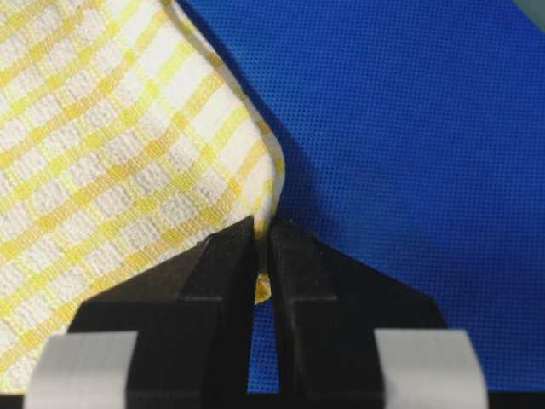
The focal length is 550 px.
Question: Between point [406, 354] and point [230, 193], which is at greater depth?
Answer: point [230, 193]

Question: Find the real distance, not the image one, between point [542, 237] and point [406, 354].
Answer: 0.111 meters

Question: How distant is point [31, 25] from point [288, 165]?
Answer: 0.097 meters

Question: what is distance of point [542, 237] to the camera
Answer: 0.163 meters

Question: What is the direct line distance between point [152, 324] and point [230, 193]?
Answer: 0.096 meters

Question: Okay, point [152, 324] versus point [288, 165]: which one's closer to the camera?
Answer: point [152, 324]

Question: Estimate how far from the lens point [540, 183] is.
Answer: 0.167 meters

